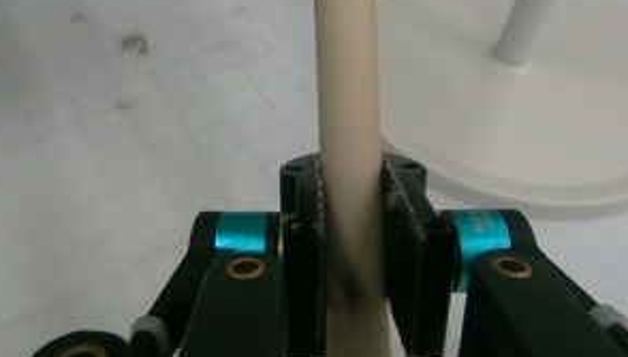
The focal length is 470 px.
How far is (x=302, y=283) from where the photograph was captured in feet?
0.264

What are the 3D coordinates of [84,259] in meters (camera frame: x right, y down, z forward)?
(-0.102, 0.036, 0.202)

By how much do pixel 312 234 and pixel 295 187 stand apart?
0.061 ft

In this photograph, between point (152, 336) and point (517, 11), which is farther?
point (517, 11)

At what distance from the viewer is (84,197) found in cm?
22.1

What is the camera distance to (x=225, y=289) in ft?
0.210

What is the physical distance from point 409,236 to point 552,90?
0.215 metres

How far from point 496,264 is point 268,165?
174 millimetres

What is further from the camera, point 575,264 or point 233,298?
point 575,264

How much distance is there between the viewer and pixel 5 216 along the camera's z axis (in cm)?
21.4

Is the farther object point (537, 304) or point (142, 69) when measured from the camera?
point (142, 69)

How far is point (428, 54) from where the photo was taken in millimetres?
275

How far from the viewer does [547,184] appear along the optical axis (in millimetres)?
219

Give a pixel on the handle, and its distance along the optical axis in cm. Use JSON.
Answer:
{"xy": [344, 50], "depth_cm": 9.5}

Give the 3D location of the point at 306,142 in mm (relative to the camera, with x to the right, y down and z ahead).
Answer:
(-4, -19, 246)

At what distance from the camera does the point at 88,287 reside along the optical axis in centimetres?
19.5

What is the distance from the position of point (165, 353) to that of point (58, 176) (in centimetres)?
19.8

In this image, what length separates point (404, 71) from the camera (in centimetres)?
26.5
